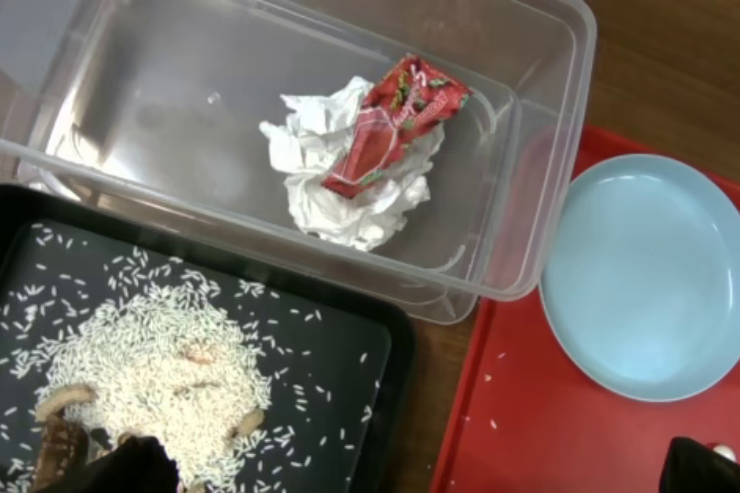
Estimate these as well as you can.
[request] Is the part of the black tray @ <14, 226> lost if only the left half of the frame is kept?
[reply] No
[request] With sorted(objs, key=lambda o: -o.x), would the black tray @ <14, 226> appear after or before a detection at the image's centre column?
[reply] After
